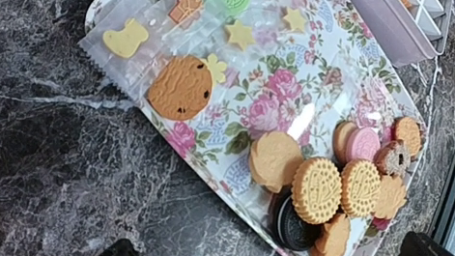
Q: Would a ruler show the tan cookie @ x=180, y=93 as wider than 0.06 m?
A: no
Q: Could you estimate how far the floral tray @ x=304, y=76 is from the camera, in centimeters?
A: about 27.0 cm
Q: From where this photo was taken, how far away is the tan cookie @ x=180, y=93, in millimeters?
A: about 200 mm
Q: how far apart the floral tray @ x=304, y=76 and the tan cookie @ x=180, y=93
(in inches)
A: about 4.3 in
